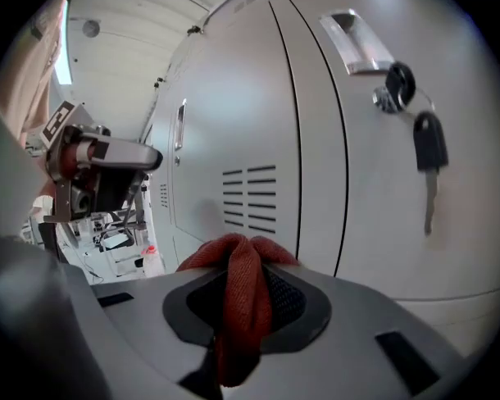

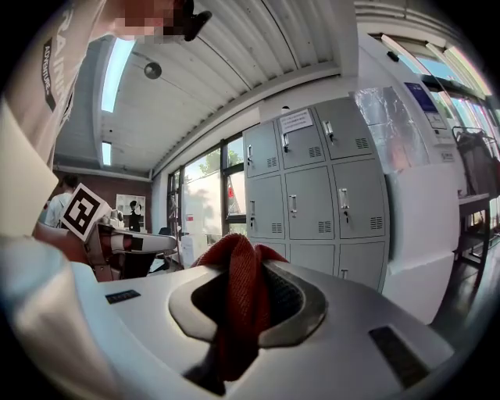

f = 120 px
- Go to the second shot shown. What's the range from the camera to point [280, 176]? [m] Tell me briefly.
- I'd estimate 0.764 m.
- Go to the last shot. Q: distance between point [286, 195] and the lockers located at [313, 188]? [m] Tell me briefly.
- About 0.164 m apart.
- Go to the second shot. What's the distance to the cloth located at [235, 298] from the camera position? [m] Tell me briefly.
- I'd say 0.071 m.
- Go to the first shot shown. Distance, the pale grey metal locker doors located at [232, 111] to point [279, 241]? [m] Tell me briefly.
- My estimate is 0.145 m.
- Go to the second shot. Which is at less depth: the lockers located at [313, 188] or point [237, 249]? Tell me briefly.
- Point [237, 249] is closer to the camera.
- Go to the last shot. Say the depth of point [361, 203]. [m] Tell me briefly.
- Close to 0.502 m.
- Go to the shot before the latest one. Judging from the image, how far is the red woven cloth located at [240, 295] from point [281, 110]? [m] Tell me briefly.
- Roughly 0.142 m in a straight line.
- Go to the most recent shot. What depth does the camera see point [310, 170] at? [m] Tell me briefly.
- It's roughly 0.663 m from the lens.
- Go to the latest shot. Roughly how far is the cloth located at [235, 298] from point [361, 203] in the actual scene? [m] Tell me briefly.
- About 0.744 m apart.
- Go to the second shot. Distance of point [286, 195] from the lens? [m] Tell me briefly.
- About 0.733 m.
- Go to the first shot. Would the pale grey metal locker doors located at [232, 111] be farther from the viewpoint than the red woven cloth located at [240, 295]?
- yes
